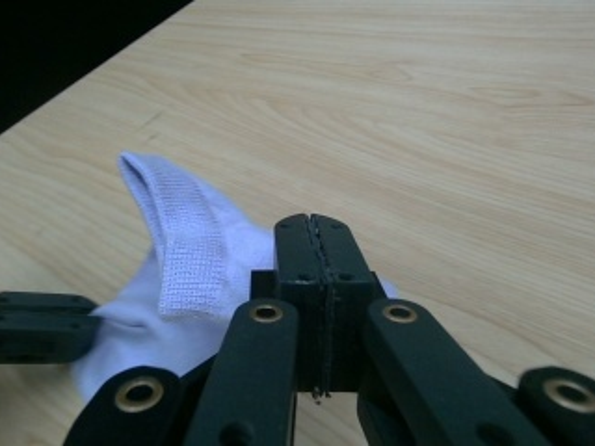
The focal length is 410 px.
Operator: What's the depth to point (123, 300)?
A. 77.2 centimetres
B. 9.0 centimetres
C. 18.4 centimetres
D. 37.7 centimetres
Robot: C.
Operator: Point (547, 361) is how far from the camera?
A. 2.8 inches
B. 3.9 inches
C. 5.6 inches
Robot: C.
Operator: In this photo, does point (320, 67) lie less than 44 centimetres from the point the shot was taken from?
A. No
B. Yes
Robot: B.
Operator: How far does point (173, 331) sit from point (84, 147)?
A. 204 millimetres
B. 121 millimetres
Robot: A.
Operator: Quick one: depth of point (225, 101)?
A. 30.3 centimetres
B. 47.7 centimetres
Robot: A.
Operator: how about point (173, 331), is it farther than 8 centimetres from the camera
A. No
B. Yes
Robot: B.
